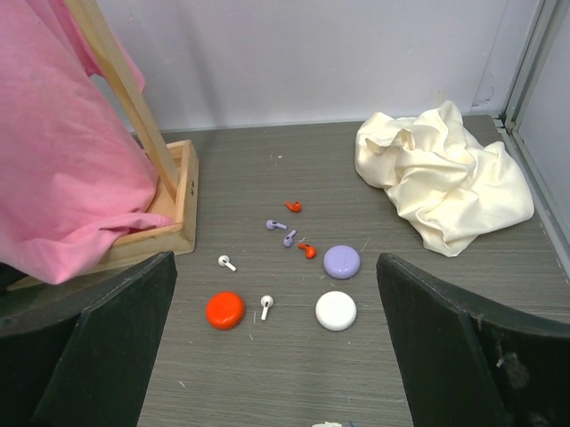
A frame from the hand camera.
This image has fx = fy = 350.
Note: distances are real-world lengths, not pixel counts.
The direct distance between point (44, 77) and point (190, 381) works out to 45.7 cm.
Point (78, 144) has a depth from the camera of 52.9 cm.
Point (340, 346) has a depth from the camera of 40.8 cm.
The estimated depth of point (179, 240) from the camera is 52.9 cm.
Point (44, 77) and point (190, 381) differ in depth, and the closer of them is point (190, 381).
A straight line from point (78, 144) to point (179, 240) would be 21.3 cm long.
